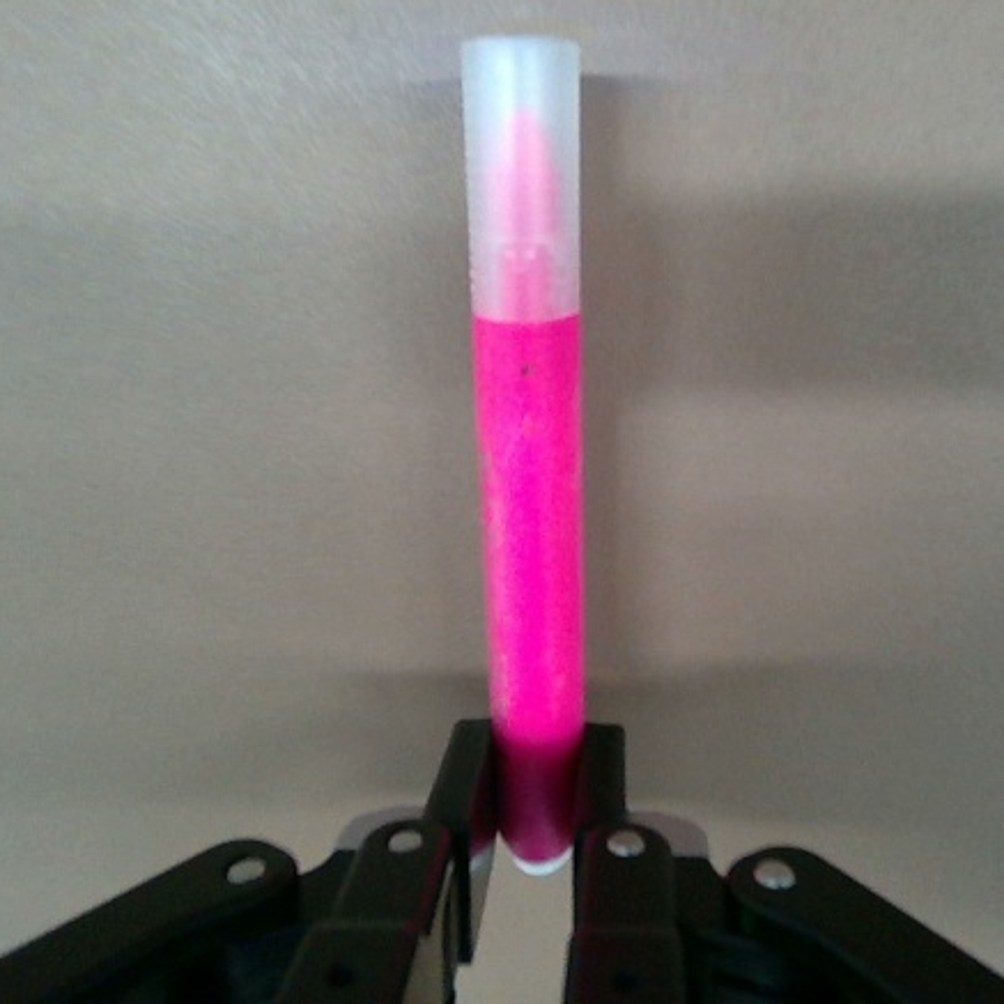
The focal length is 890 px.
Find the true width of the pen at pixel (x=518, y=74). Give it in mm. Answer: 14
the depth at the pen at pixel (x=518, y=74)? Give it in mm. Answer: 110
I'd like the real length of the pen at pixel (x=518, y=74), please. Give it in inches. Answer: 5.0
